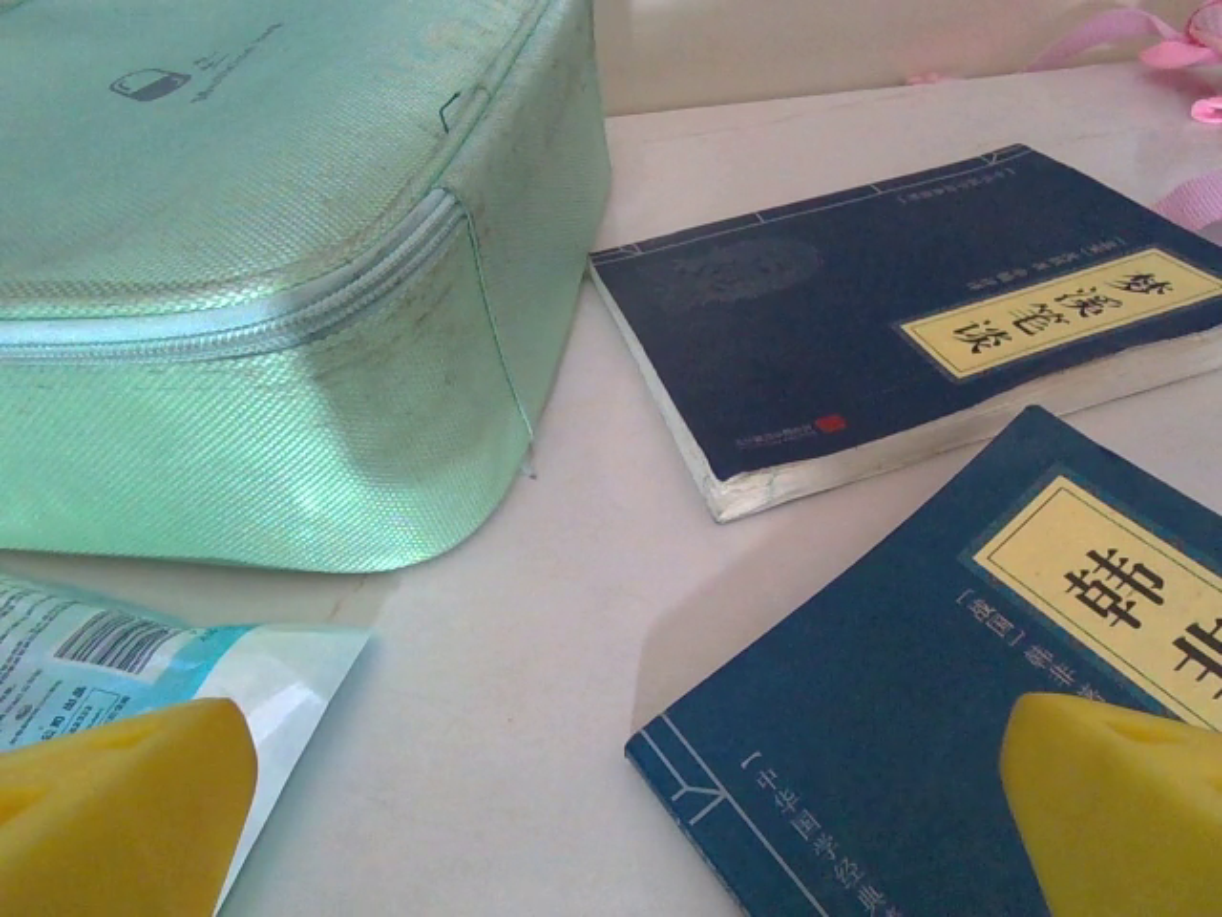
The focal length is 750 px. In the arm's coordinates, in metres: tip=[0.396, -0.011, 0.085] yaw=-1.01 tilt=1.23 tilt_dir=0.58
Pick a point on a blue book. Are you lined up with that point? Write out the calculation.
Blue book: pixel (898, 746)
Going straight down, the gripper lands at: (654, 897)
Gap right in the image ≈ 0.049 m
Gap up in the image ≈ 0.022 m
Image right, in the arm's axes = (cos(yaw), sin(yaw)) = (cos(-1.01), sin(-1.01)) = (0.532, -0.847)
Image up, in the arm's axes = (-sin(yaw), cos(yaw)) = (0.847, 0.532)
Move = gap right × image right + gap up × image up = 0.049 × (0.532, -0.847) + 0.022 × (0.847, 0.532) = (0.045, -0.030) m
Goal = tip + move = (0.396, -0.011) + (0.045, -0.030) = (0.441, -0.041) m
Length of the move = √(0.045² + (-0.030)²) = 0.054 m
Lined up (within 0.02 m)? 0.054 ≥ 0.02, so no
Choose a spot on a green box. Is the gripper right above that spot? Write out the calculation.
Green box: pixel (249, 287)
Going straight down, the gripper lands at: (654, 897)
Gap right in the image ≈ -0.069 m
Gap up in the image ≈ 0.081 m
Image right, in the arm's axes = (cos(yaw), sin(yaw)) = (cos(-1.01), sin(-1.01)) = (0.532, -0.847)
Image up, in the arm's axes = (-sin(yaw), cos(yaw)) = (0.847, 0.532)
Move = gap right × image right + gap up × image up = -0.069 × (0.532, -0.847) + 0.081 × (0.847, 0.532) = (0.032, 0.102) m
Goal = tip + move = (0.396, -0.011) + (0.032, 0.102) = (0.428, 0.091) m
Length of the move = √(0.032² + 0.102²) = 0.107 m
Lined up (within 0.02 m)? 0.107 ≥ 0.02, so no
